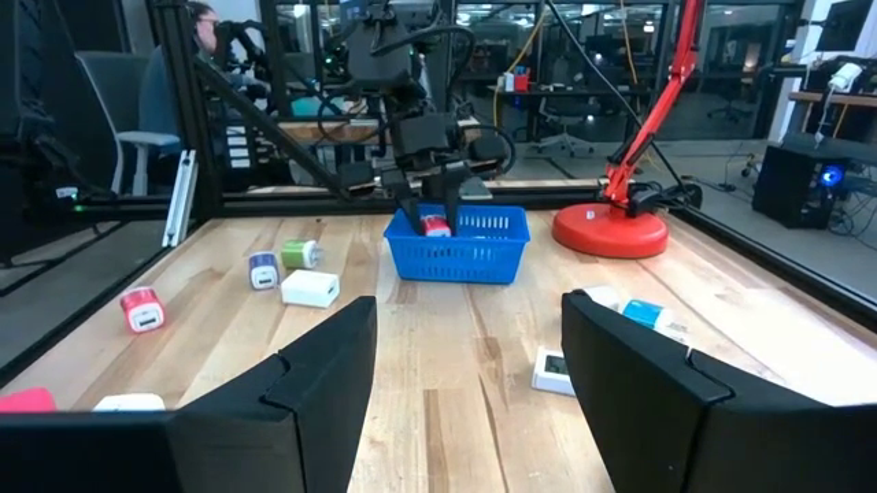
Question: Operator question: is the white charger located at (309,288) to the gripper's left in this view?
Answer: yes

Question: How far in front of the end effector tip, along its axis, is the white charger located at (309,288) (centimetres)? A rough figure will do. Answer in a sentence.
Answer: Looking down the gripper's axis, the fingertips are behind the white charger located at (309,288) by 30 centimetres.

